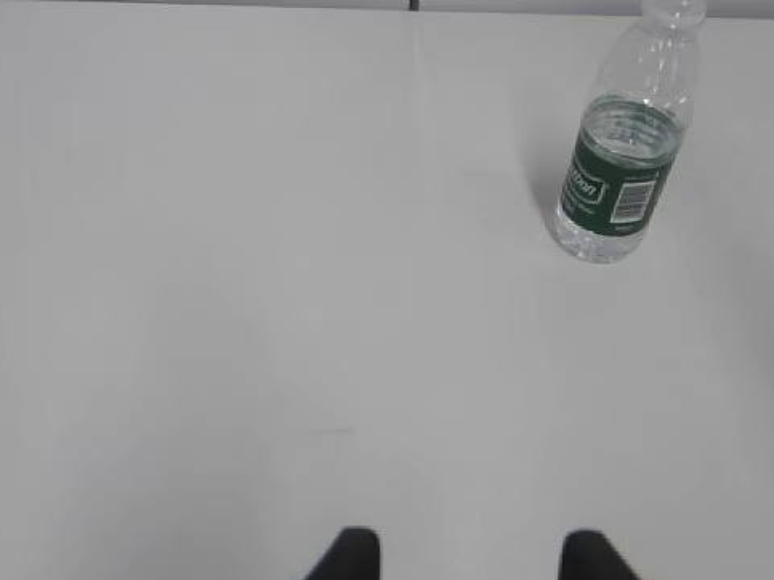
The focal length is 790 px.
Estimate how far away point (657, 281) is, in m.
0.49
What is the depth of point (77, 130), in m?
0.52
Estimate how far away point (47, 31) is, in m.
0.59
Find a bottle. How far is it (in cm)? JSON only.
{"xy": [635, 119], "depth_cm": 42.3}
